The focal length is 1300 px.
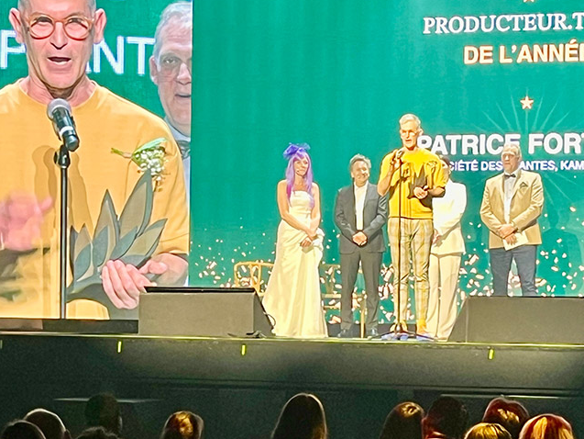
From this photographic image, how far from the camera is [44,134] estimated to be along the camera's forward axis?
1246cm

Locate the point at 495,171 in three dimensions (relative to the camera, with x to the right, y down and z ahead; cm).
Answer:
(188, -44, 1201)

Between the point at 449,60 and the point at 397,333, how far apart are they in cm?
432

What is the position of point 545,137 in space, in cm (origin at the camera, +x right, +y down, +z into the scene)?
(234, -76, 1199)

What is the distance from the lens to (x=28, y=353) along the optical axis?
23.2 ft

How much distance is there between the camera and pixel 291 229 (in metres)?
11.8

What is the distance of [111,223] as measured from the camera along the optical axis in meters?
12.3

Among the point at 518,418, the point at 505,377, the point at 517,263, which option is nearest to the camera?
the point at 518,418

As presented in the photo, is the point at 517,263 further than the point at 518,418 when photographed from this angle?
Yes

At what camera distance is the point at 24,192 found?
12309mm

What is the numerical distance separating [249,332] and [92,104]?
5497mm

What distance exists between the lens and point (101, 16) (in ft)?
41.0

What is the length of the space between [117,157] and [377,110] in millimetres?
2530

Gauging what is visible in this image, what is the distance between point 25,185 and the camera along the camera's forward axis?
12.3 meters

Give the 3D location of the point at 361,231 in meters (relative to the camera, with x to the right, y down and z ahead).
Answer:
(0.55, 0.10, 10.17)

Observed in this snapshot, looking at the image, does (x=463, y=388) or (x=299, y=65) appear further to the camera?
(x=299, y=65)

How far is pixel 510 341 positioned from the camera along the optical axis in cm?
693

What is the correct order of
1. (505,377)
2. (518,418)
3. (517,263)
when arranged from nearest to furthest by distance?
(518,418), (505,377), (517,263)

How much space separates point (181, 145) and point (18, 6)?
81.1 inches

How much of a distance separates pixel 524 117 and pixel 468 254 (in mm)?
1378

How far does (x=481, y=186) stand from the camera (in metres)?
12.0

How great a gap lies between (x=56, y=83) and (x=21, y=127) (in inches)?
21.4

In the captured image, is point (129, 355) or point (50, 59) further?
point (50, 59)
